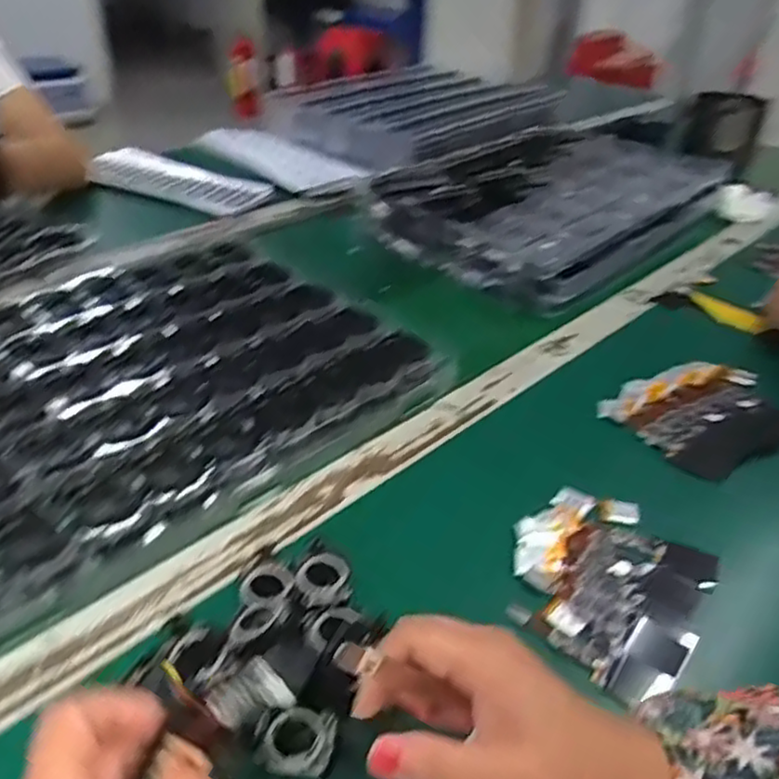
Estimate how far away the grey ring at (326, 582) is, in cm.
43.2
